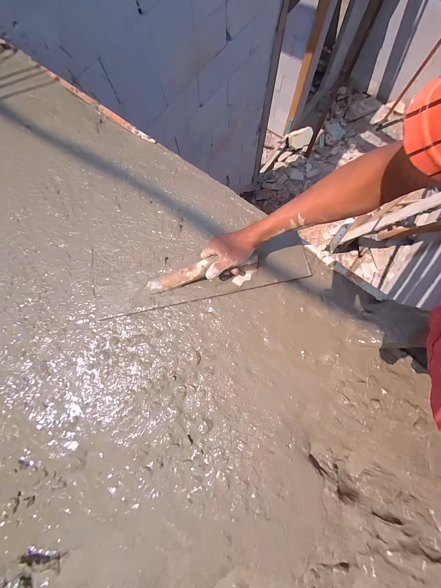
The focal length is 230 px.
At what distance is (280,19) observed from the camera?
1.82m

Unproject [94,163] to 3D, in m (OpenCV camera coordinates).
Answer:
(-0.329, -0.342, 0.591)

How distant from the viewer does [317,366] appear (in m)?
0.49

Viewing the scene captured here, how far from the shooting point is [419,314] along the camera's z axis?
456mm

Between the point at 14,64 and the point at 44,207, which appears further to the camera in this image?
the point at 14,64

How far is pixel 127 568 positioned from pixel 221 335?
47.9 cm

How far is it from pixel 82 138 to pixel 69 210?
207mm

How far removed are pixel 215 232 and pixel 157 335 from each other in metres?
0.28

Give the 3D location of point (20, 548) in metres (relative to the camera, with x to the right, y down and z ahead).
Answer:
(-0.396, 0.505, 0.450)

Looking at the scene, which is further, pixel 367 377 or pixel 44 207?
pixel 44 207

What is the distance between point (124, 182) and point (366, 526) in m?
0.95

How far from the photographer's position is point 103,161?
592 millimetres

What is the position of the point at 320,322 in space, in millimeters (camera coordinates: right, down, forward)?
(223, 64, 507)

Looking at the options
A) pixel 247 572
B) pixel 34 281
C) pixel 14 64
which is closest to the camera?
pixel 247 572

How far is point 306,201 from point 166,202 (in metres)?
0.34

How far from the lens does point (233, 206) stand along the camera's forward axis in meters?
0.55

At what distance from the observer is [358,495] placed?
1.597ft

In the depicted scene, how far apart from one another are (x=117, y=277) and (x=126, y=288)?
1.43 inches

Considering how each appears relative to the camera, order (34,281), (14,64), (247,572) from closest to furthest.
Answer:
1. (247,572)
2. (34,281)
3. (14,64)

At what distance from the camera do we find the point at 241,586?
445 mm

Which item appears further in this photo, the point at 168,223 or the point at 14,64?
the point at 14,64

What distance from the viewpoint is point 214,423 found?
0.48m

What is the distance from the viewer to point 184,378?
49.6 cm
